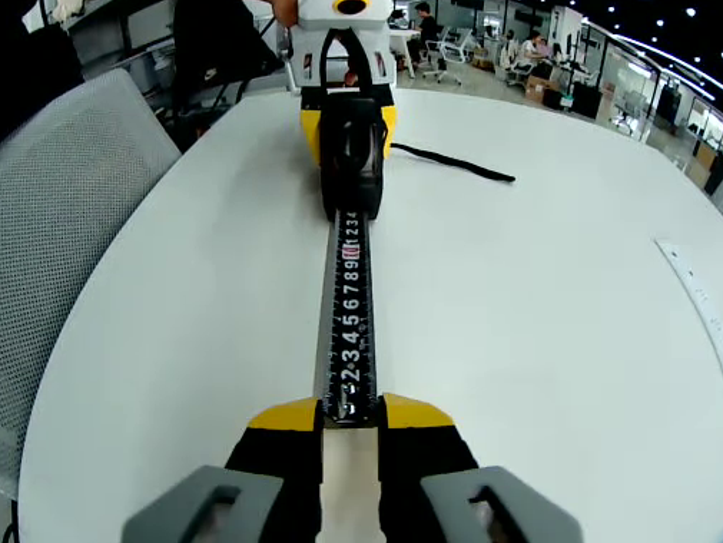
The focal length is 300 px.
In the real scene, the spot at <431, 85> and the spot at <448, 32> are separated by 165.1 cm, point to point.
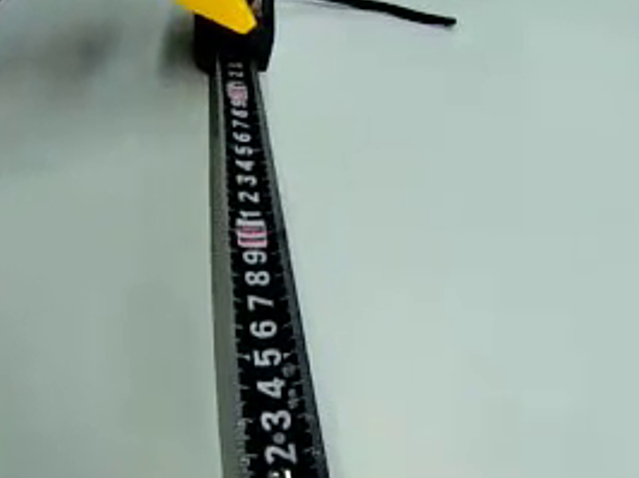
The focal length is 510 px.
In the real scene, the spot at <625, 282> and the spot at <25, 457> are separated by 23.9 cm, point to point.
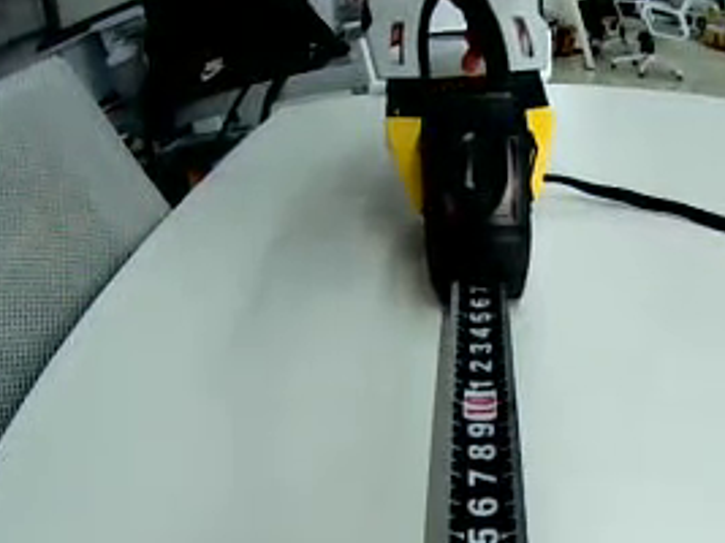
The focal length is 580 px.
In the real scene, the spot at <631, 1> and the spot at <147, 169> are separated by 416.4 cm, point to point.
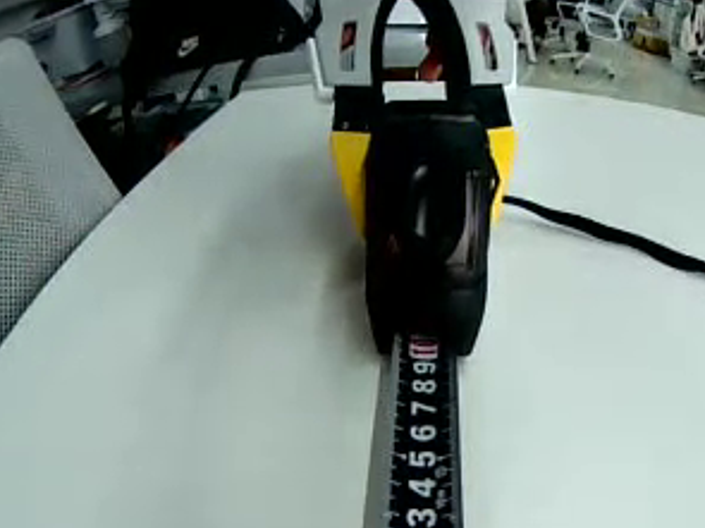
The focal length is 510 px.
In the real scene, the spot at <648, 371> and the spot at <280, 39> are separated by 104.2 cm, point to point.
